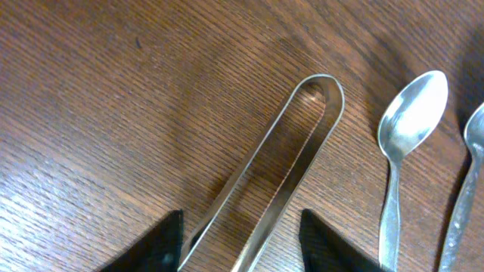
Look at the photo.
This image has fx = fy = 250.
Input: Which way, and how far, should the hand shift sideways to be centered on the spoon @ (412, 115)?
a. 7.6 centimetres to the right
b. 7.6 centimetres to the left
Output: a
Input: in the cam frame, jaws up or down toward the metal utensil @ (331, 91)
a. down
b. up
Output: b
Input: What lateral offset separates the metal utensil @ (331, 91) from the gripper's fingertips?
a. 4.3 centimetres to the right
b. 4.3 centimetres to the left
Output: a
Input: With respect to the gripper, is the metal handle @ (390, 214) located on the left or on the right?
a. right
b. left
Output: a
